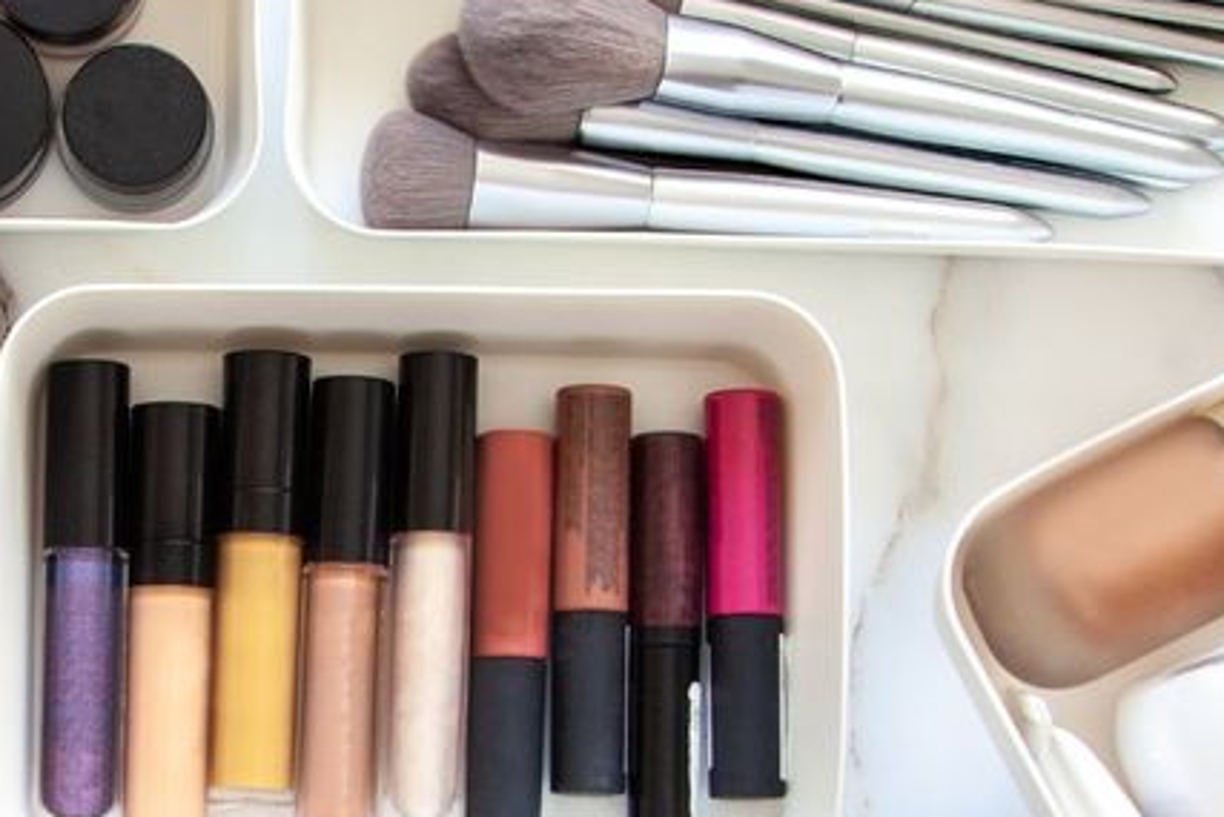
In camera coordinates, the spot at (428, 752) has a depth of 60.9 centimeters.
The segment joining the spot at (468, 505) and the makeup brush at (761, 75) has a length of 11.2 centimeters.
The image puts the spot at (468, 505) at a depth of 61.4 centimeters.
Measured from the camera, the makeup brush at (761, 75) is 61.4 centimeters away.
The spot at (247, 179) has a depth from the camera of 62.1 centimeters.
The scene depth at the spot at (250, 738) is 61.0 centimeters.
